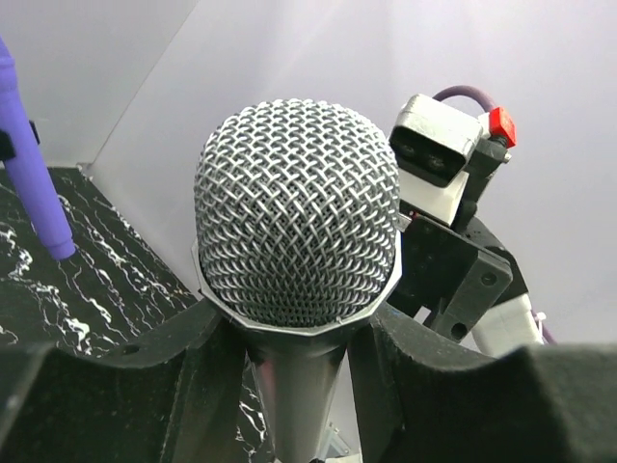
Ranking the surface at (324, 344) and the surface at (160, 42) by depth, the farther comes out as the surface at (160, 42).
The surface at (415, 137) is at a depth of 20.6 cm.
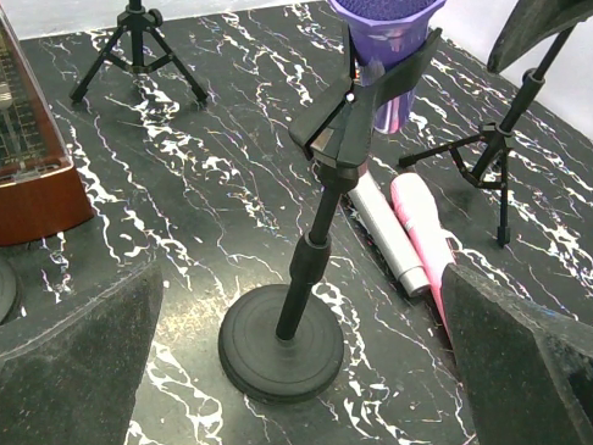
Ranking the surface at (189, 124) and the surface at (247, 316) by depth, the farther comes out as the surface at (189, 124).
The surface at (116, 142) is at a depth of 55.1 cm.
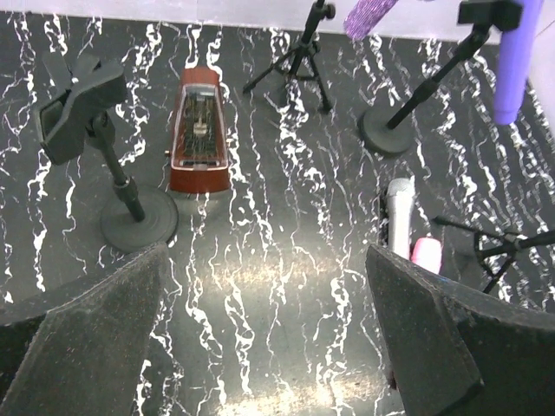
Ranking the surface at (363, 340) and the surface at (51, 399) by depth, the farther comes out as the surface at (363, 340).
The surface at (94, 71) is at a depth of 22.4 cm.
